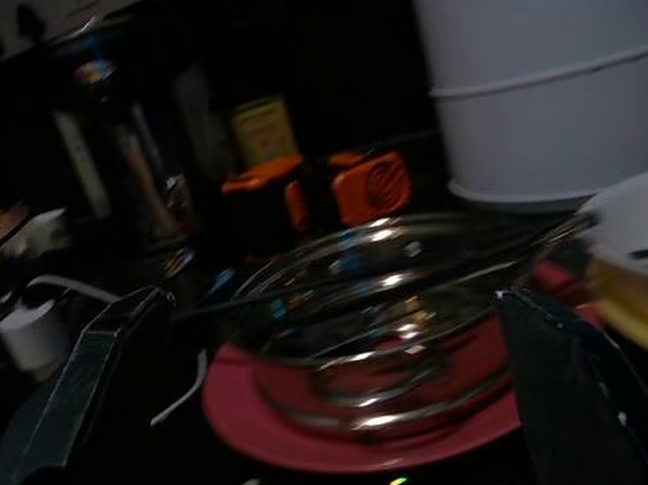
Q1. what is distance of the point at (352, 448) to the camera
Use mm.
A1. 240 mm

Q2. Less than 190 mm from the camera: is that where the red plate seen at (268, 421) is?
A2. no

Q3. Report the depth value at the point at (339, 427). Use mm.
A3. 247 mm

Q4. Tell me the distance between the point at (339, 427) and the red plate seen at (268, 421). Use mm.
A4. 47 mm

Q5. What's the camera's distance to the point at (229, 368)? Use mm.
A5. 331 mm

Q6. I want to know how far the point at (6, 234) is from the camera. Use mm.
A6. 685 mm

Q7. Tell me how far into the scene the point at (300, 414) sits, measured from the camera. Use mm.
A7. 261 mm

